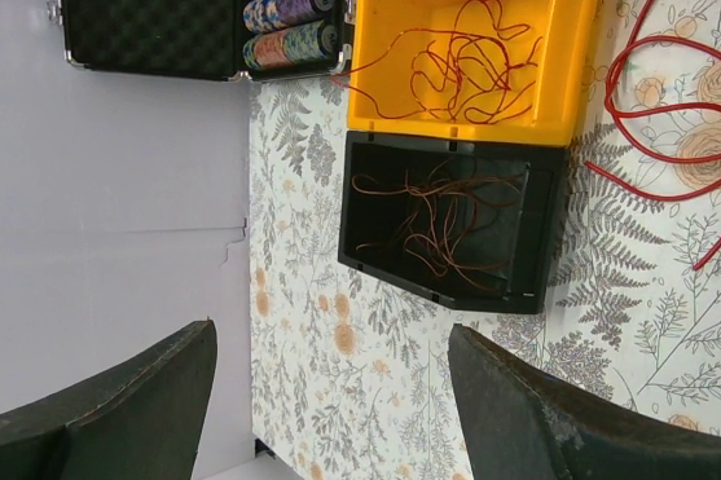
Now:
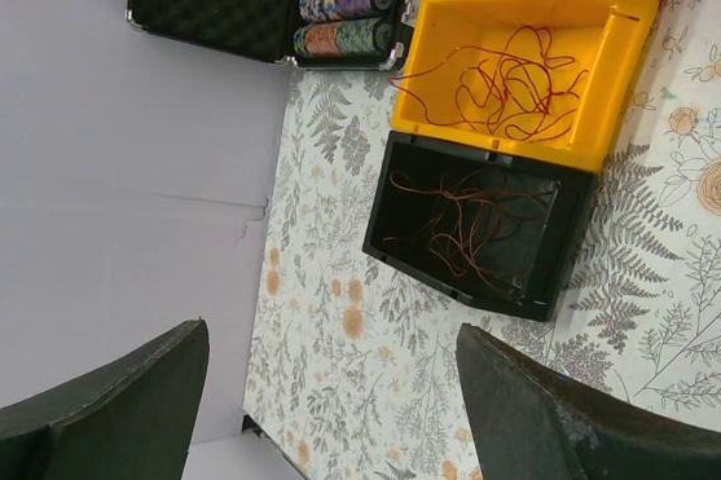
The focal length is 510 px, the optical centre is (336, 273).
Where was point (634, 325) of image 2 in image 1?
[628, 318]
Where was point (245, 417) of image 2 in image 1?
[256, 441]
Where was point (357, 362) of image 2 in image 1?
[355, 378]
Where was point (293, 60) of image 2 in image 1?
[246, 74]
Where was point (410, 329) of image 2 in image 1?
[401, 340]
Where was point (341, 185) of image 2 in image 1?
[313, 197]
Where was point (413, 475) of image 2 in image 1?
out of view
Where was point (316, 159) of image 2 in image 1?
[285, 173]
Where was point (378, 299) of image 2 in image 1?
[365, 312]
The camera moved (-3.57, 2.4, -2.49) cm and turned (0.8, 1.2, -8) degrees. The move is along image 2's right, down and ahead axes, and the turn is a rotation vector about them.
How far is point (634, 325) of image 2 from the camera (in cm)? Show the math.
In image 1: (628, 318)
Lens distortion: small
Corrected for the turn = (628, 318) rotated by (-0.8, -1.2, 8) degrees = (605, 364)
Shift in y = 364 − 325 = 39 px
Pixels from centre = 364 − 273 = 91 px
Depth = (focal length × move down − pixels from centre × move ahead) ÷ shift = (510 × 2.4 − 91 × (-2.49)) ÷ 39 = (1224 − (-226.59)) ÷ 39 = 1450.59 ÷ 39 = 37.2 cm
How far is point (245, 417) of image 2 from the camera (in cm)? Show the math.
In image 1: (256, 441)
Lens distortion: small
Corrected for the turn = (256, 441) rotated by (-0.8, -1.2, 8) degrees = (221, 436)
Shift in x = 221 − 245 = -24 px
Pixels from centre = 221 − 336 = -115 px
Depth = (focal length × move right − pixels from centre × move ahead) ÷ shift = (510 × (-3.57) − (-115) × (-2.49)) ÷ (-24) = (-1820.7 − 286.35) ÷ (-24) = -2107.05 ÷ (-24) = 87.8 cm
